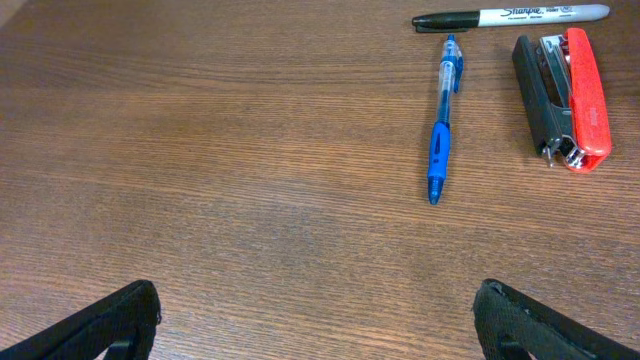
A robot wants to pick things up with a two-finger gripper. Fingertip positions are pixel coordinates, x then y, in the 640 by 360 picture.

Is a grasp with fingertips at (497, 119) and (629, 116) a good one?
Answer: Yes

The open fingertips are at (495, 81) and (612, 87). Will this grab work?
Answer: Yes

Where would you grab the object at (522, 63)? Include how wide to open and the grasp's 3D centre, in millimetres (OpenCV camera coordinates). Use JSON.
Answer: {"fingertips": [[505, 101], [610, 99]], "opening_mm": 60, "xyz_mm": [152, -52, 208]}

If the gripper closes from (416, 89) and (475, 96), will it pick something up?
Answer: Yes

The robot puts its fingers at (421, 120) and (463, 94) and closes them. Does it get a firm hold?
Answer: No

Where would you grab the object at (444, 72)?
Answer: [[420, 109], [466, 114]]

